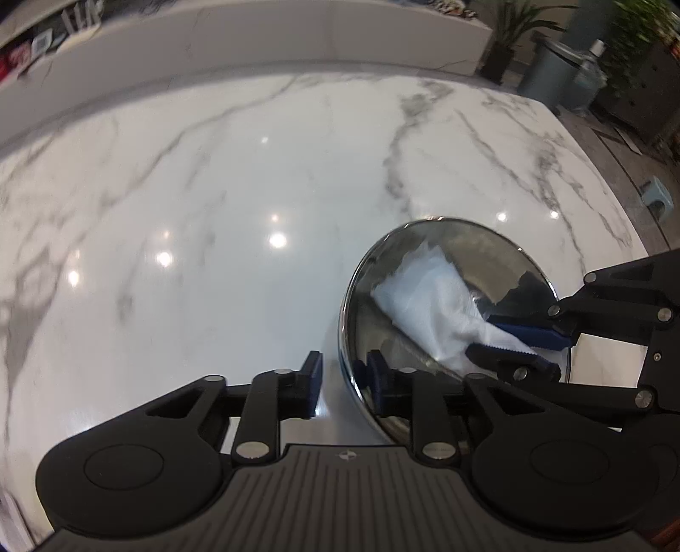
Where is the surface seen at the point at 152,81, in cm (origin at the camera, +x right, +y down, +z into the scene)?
(-77.6, -80.6, 89.9)

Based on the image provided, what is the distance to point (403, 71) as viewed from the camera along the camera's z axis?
116.2 centimetres

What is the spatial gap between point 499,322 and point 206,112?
1.083ft

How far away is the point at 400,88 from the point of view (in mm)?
348

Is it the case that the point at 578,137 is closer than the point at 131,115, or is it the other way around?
the point at 131,115

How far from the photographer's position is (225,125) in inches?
10.68

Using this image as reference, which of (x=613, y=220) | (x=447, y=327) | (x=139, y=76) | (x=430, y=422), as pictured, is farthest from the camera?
(x=139, y=76)

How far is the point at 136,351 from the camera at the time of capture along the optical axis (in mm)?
171

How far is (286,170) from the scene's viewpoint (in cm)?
25.4

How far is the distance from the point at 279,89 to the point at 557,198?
35.0 cm

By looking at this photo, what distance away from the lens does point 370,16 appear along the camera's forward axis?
36.14 inches

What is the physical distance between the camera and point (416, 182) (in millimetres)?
272

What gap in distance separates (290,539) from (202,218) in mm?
228

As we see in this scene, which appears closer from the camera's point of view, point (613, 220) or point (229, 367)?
point (229, 367)

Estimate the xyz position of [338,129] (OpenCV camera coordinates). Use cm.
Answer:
(-0.8, -15.2, 28.9)

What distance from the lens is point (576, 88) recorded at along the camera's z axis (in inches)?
50.22

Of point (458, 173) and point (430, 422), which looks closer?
point (430, 422)

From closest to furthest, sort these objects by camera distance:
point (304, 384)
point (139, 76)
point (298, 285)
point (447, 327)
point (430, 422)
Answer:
1. point (430, 422)
2. point (304, 384)
3. point (447, 327)
4. point (298, 285)
5. point (139, 76)

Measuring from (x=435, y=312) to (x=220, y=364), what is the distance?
0.431ft

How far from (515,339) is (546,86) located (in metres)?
1.72

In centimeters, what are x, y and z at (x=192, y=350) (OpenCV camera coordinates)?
(-9.6, 4.3, 18.0)

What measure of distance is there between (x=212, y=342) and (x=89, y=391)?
0.10 meters

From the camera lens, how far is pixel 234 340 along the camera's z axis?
18.8 cm
